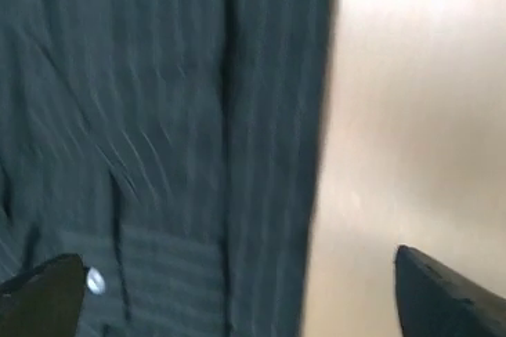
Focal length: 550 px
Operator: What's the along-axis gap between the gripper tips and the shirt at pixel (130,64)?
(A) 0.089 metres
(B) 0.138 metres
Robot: B
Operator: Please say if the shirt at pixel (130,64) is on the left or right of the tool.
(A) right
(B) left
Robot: B
